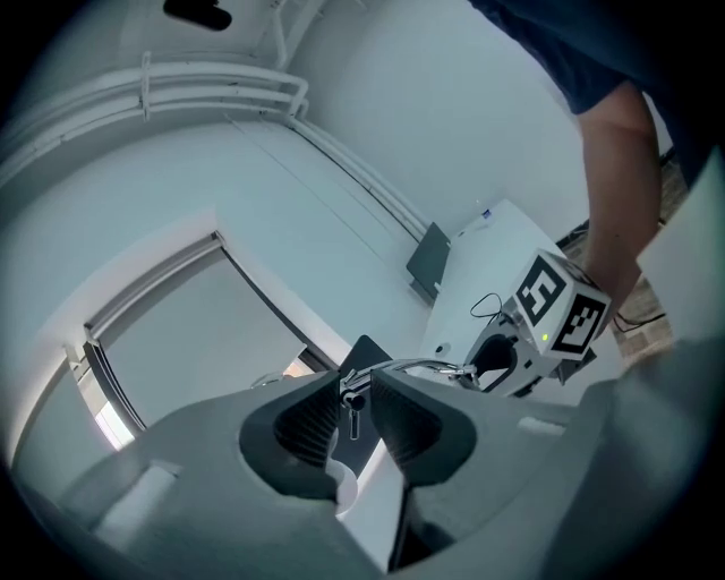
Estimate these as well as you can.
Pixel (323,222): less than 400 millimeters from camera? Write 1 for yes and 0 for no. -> 0
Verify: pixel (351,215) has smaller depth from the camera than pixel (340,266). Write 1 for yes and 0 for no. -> 0
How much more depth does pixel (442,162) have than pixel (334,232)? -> Just about 286 millimeters.
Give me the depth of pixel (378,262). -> Close to 927 millimeters.
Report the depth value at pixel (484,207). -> 1172 millimeters, roughly.
